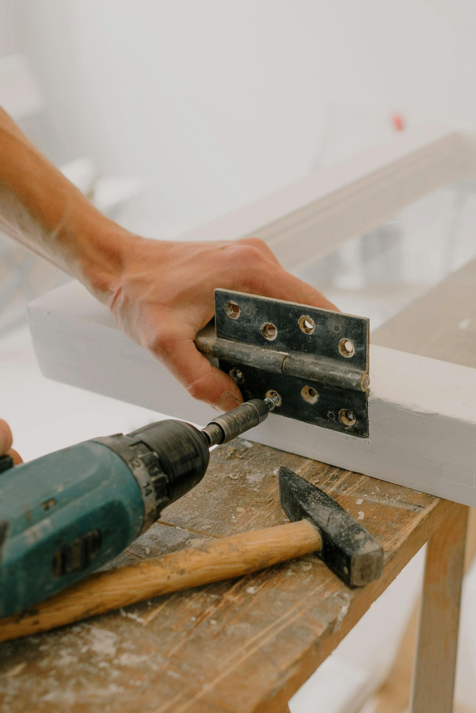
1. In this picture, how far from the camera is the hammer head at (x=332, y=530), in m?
The hammer head at (x=332, y=530) sits about 0.515 metres away.
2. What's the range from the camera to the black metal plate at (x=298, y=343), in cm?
It's 57.1 centimetres away.
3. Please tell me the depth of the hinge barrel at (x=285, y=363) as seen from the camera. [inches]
I'd say 22.5 inches.
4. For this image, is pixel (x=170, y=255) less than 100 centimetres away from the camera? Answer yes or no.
yes
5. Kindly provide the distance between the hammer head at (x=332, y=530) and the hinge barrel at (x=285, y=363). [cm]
They're about 10.7 centimetres apart.
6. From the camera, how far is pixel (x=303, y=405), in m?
About 0.590 metres from the camera.
